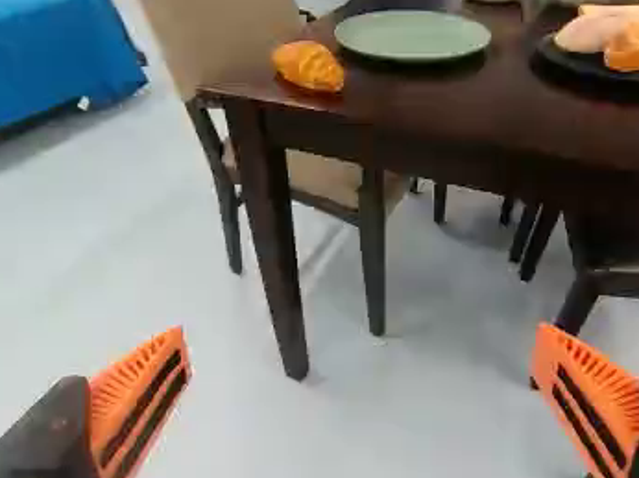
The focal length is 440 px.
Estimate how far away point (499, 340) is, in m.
1.12
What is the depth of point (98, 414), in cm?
12.7
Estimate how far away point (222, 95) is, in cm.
59.1
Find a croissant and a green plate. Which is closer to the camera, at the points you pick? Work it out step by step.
Croissant: at (303, 63), depth ~ 57.9 cm
Green plate: at (407, 35), depth ~ 75.2 cm
Comparison: 57.9 < 75.2
Closer to the camera: croissant
